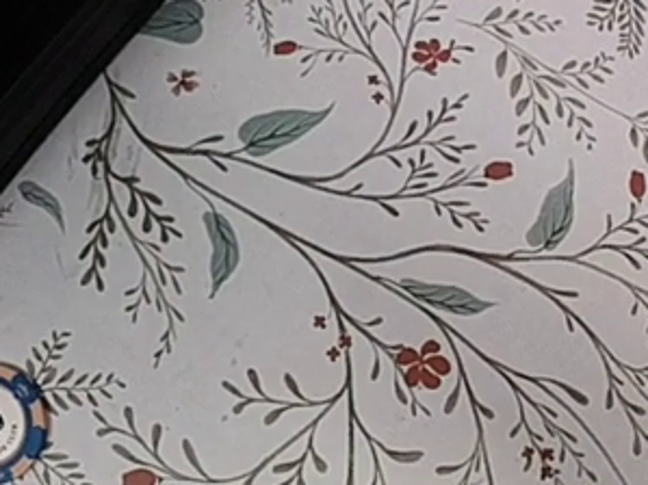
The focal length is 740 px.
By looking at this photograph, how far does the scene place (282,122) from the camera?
24.5 cm

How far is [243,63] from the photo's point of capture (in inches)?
9.88

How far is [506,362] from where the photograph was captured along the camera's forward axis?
0.23 m

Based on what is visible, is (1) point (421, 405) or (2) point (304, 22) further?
(2) point (304, 22)

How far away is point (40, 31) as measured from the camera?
0.24 m

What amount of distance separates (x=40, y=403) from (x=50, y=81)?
0.10 m

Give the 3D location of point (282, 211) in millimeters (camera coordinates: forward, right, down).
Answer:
(238, -13, -10)

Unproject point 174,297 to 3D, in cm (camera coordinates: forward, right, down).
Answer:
(23.0, -4.7, 1.8)

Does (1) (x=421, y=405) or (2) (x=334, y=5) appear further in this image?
(2) (x=334, y=5)

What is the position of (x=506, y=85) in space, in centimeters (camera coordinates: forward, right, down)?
(24.8, 6.4, -5.4)

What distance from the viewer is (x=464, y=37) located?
25.3 cm

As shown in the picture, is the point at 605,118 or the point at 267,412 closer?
the point at 267,412

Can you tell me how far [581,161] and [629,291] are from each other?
47 millimetres

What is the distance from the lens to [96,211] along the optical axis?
9.36 inches

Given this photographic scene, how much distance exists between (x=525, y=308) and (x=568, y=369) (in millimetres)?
24

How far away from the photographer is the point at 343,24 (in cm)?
25.5

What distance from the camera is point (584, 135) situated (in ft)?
0.80

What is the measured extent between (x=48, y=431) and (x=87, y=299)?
0.148 ft

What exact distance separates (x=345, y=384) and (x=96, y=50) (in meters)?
0.14

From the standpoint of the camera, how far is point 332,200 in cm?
23.8

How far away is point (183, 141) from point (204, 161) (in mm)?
11
